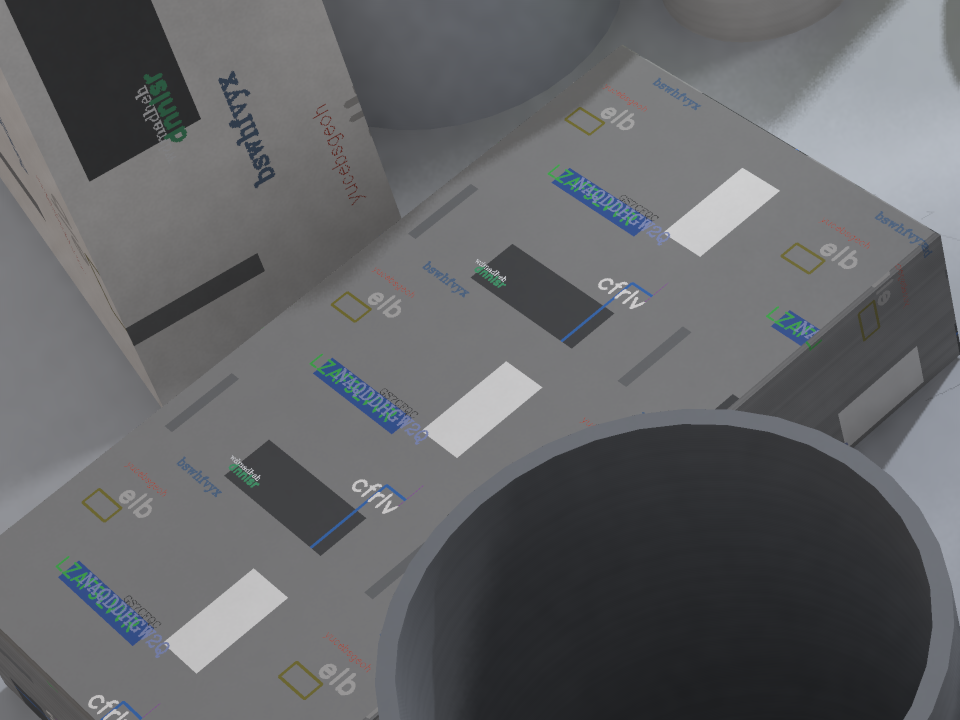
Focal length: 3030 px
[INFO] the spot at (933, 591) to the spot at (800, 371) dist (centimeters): 14.5
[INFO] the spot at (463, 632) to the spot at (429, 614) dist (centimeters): 1.3
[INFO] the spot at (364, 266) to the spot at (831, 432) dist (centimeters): 9.9
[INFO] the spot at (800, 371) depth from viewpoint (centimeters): 56.7
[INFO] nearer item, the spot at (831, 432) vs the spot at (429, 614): spot at (429, 614)
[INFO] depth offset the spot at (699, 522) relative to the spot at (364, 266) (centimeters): -13.1
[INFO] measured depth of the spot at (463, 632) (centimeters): 46.5
